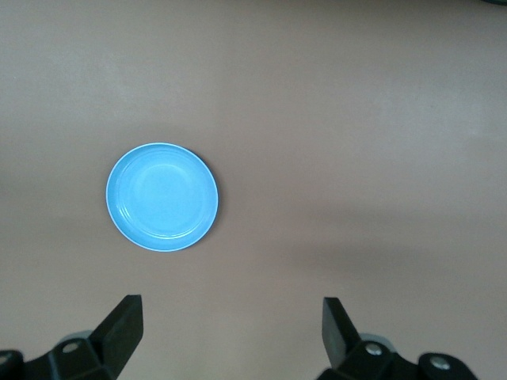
### Can you see the plate?
yes

